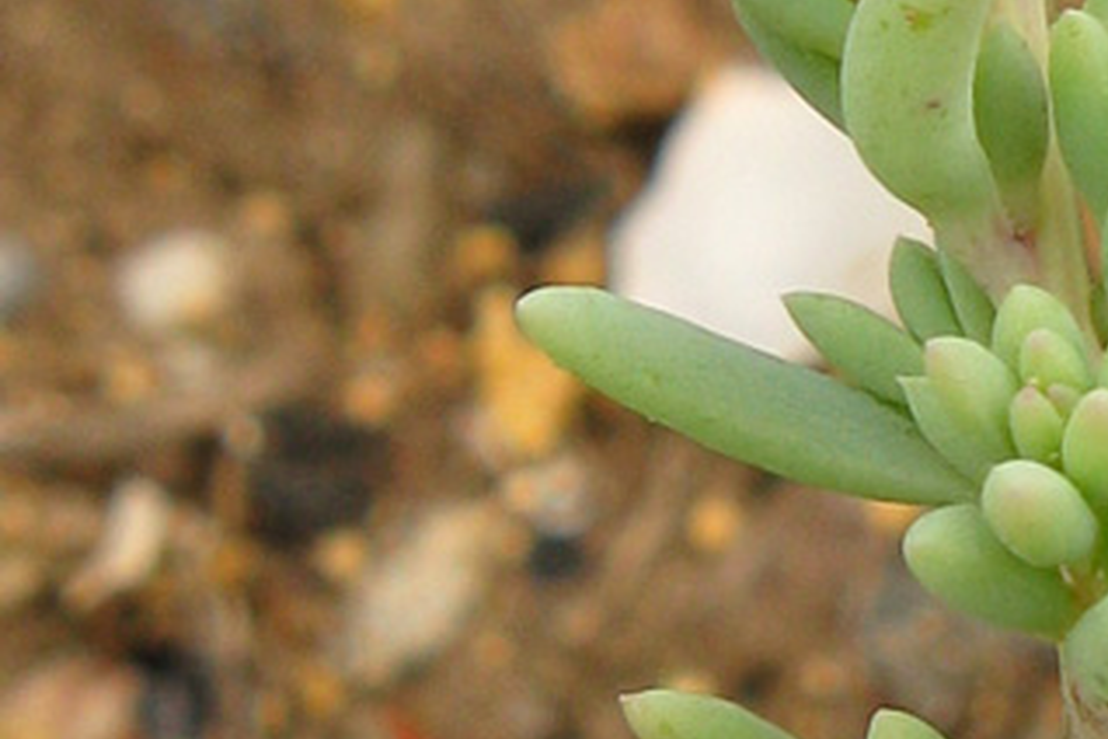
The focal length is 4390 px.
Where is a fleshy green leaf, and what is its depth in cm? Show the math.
Pixel: (736, 395)
Opposite edges: (520, 305), (952, 489)
Span in pixels = sqrt((952 - 520)^2 + (489 - 305)^2) = 470 px
True span ≈ 1.3 cm
Depth = focal length * true span / span in pixels = 4390 * 1.3 / 470 = 12.1 cm
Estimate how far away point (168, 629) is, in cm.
21.1
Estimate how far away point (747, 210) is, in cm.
21.4
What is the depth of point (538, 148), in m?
0.23
